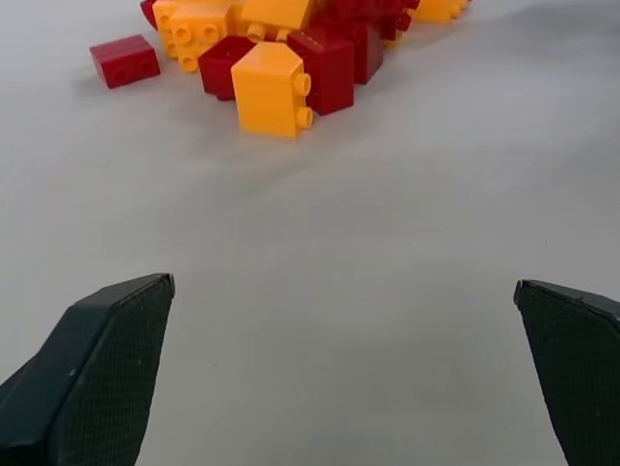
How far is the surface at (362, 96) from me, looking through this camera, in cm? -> about 26.1cm
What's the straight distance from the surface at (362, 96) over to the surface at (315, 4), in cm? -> about 4.9cm
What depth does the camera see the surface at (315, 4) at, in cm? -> about 25.0cm
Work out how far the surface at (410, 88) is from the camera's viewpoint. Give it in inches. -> about 10.4in
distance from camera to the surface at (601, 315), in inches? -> about 2.9in
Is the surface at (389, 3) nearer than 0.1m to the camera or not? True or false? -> false
